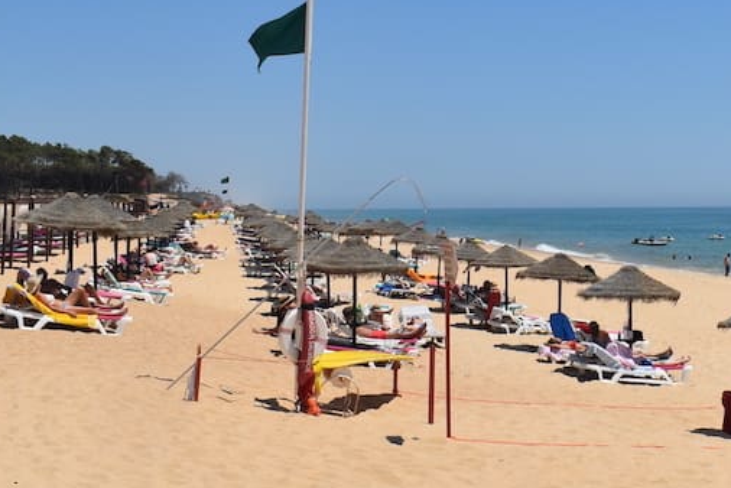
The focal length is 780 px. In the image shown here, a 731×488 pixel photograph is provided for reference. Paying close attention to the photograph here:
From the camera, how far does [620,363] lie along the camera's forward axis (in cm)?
1154

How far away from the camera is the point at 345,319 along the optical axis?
14441 millimetres

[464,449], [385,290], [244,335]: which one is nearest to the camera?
[464,449]

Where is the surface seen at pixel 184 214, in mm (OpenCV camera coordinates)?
(-8466, -1393, 36755)

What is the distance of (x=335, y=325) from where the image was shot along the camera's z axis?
44.7 feet

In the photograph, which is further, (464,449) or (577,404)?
(577,404)

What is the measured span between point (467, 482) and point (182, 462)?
2.23 metres

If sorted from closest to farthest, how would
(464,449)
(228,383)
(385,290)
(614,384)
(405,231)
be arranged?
(464,449)
(228,383)
(614,384)
(385,290)
(405,231)

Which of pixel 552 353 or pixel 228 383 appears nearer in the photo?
pixel 228 383

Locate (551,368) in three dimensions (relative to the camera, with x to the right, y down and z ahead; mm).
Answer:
(2968, 1996, 12341)

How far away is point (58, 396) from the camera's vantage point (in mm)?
7678

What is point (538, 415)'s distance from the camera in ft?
29.7

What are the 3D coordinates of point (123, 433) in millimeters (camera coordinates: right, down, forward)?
(-2025, 1592, 6677)

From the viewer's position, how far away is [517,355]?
1343cm

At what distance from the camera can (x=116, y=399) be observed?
25.5ft

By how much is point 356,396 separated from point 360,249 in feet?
14.2

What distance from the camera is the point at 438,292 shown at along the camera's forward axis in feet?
72.3

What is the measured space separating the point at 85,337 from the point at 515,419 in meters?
6.10

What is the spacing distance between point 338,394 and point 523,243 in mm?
69731

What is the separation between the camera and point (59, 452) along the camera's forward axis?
6064 mm

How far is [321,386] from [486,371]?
4.13m

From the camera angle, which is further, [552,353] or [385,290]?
[385,290]

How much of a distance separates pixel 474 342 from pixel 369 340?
2578 millimetres
